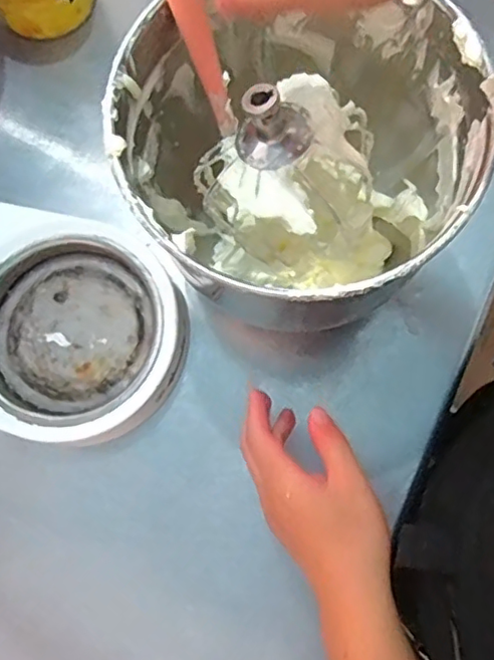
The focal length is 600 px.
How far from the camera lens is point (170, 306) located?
0.520 m

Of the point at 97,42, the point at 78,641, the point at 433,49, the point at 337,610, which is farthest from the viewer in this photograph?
the point at 97,42

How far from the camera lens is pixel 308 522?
34.8cm

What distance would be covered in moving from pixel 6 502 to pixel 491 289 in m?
0.475

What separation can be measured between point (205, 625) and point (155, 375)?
212 millimetres

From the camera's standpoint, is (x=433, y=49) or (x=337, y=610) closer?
(x=337, y=610)

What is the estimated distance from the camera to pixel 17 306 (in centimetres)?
54.8

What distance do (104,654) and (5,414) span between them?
0.213m

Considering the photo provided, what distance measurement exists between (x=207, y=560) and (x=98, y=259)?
279 millimetres

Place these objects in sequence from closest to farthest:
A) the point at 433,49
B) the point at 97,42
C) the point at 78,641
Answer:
the point at 433,49 → the point at 78,641 → the point at 97,42

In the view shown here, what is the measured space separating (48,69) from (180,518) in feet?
1.524

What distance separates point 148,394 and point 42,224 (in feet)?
0.582

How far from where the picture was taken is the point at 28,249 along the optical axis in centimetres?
53.8

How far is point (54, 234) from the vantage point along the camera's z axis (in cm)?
53.7

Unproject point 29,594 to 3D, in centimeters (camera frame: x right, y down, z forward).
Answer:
(-18.0, 21.9, 51.6)

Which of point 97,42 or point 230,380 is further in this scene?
point 97,42

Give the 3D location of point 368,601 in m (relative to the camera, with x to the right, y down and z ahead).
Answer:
(0.068, 0.150, 0.334)

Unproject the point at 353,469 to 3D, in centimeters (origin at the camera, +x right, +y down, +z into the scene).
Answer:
(6.6, 8.5, 36.6)

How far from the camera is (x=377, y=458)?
51.5 cm

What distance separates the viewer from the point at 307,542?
0.350 metres

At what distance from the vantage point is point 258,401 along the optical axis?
1.335 ft

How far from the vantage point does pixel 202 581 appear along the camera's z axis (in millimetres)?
516

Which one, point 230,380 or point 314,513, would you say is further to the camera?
point 230,380
